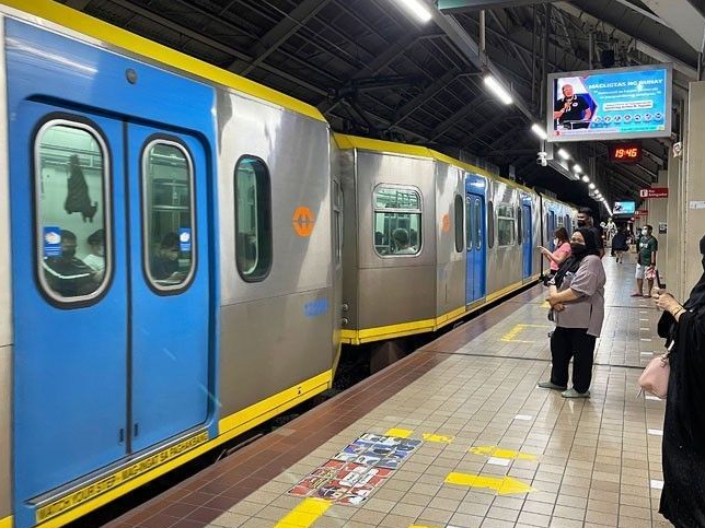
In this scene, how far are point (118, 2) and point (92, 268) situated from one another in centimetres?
562

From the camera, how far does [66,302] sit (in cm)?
319

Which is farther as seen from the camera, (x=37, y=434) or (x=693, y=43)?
(x=693, y=43)

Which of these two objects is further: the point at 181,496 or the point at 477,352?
the point at 477,352

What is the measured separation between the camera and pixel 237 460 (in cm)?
473

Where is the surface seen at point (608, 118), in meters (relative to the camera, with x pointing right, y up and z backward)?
(4.55, 2.59, -11.88)

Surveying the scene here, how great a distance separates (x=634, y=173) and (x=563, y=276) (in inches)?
1472

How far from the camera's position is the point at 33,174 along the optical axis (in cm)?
303

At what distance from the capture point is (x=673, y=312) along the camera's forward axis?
3.51m

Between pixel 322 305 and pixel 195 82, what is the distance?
2508mm

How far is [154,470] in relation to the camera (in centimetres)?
385

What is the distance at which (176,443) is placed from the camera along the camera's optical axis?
4040mm

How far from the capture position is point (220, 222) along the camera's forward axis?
439cm

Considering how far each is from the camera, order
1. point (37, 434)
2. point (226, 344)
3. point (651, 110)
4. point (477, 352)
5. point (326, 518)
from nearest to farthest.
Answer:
1. point (37, 434)
2. point (326, 518)
3. point (226, 344)
4. point (477, 352)
5. point (651, 110)

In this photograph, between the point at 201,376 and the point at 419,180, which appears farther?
the point at 419,180

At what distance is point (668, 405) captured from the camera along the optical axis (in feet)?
11.6

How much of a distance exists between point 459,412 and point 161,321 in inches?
125

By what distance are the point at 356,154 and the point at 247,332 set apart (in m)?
3.88

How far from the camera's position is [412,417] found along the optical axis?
19.2 feet

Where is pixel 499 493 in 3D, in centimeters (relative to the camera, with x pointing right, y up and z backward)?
(93, -146, -419)

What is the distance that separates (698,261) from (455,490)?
6.51m

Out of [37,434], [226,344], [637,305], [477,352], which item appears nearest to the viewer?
[37,434]

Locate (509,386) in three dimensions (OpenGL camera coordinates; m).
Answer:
(1.67, -1.30, -7.02)
